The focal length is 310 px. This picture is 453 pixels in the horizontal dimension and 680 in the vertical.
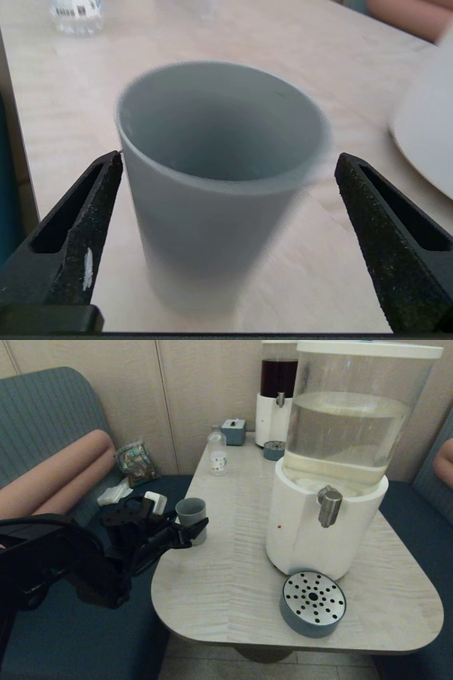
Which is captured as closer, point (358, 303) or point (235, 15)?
point (358, 303)

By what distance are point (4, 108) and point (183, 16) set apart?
0.553 meters

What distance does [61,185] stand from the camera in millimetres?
207

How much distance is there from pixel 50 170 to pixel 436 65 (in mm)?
312

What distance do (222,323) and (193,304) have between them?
2.0 cm

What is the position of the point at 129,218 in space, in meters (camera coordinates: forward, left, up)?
(0.196, 0.064, -0.032)

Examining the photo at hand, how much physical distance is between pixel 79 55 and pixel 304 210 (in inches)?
12.45

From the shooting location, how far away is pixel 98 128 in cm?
26.1

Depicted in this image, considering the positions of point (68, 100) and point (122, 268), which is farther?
point (68, 100)

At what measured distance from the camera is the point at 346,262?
0.665ft

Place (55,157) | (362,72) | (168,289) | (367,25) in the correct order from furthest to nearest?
(367,25), (362,72), (55,157), (168,289)

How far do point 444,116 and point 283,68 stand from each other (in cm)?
20.8

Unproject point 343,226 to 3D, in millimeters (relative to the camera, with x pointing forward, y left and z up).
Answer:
(226, -82, -40)

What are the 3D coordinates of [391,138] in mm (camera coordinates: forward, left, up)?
(325, -164, 32)

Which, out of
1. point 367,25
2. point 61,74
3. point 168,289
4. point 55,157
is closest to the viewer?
point 168,289

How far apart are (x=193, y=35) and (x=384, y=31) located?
36.1 centimetres

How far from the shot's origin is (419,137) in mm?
277

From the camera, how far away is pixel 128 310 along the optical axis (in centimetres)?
15.2

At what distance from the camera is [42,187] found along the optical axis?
0.205 m

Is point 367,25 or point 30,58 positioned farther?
point 367,25

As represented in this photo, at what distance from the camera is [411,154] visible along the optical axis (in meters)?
0.282

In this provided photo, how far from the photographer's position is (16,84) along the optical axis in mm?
297

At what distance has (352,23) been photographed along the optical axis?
1.990 feet
